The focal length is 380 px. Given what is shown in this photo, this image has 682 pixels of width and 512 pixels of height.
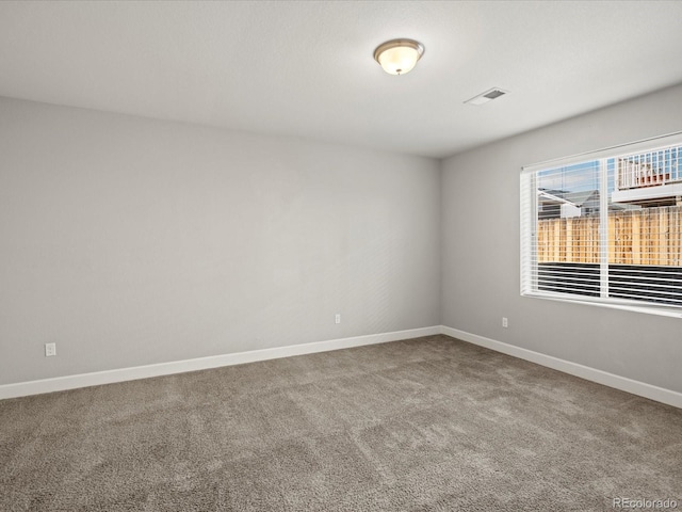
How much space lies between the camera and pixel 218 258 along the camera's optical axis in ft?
13.4

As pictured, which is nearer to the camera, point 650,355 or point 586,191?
point 650,355

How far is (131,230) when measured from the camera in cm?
367

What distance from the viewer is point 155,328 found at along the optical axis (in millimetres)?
3768

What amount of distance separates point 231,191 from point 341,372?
2258 millimetres

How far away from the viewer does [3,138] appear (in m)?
3.21

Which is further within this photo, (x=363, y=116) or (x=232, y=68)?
(x=363, y=116)

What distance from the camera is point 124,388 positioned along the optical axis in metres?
3.41

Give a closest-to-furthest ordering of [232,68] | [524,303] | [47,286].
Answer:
[232,68]
[47,286]
[524,303]

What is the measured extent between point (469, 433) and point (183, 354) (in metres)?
2.83

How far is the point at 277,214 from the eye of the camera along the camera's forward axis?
14.3ft

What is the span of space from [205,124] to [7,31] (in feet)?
5.82

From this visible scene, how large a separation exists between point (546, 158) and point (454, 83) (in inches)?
65.8

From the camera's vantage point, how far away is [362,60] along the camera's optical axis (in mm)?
2627

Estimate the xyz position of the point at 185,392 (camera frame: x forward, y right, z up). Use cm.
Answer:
(333, -137, -120)

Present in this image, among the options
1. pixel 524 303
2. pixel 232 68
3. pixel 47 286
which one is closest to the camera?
pixel 232 68

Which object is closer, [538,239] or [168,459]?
[168,459]

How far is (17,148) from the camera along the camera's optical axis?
325 cm

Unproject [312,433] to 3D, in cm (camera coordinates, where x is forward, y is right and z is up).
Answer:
(259, -19, -122)

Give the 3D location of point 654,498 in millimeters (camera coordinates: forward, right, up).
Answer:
(1907, 1585, -1225)

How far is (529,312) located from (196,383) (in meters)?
3.57

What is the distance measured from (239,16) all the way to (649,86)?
3167mm

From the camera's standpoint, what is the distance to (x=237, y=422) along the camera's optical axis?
9.01 ft
